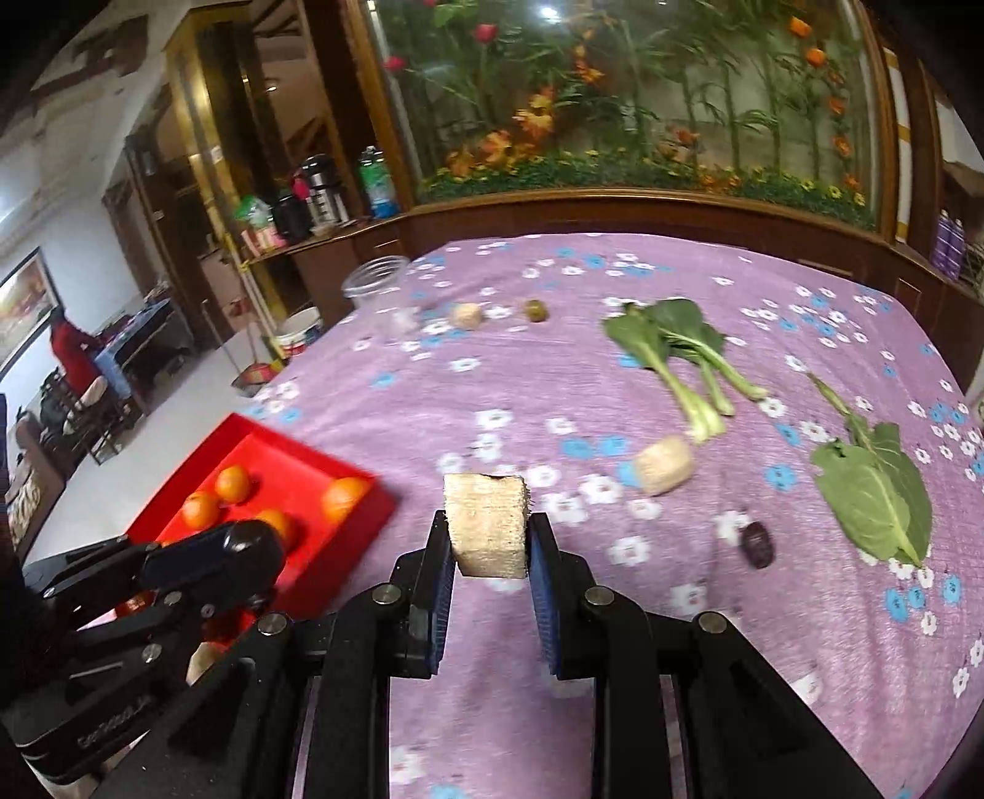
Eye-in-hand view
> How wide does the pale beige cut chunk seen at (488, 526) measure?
2.2 centimeters
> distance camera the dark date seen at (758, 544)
15.7 centimeters
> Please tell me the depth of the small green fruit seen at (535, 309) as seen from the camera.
38.2 centimeters
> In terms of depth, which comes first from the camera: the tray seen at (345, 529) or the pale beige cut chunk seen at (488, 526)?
the pale beige cut chunk
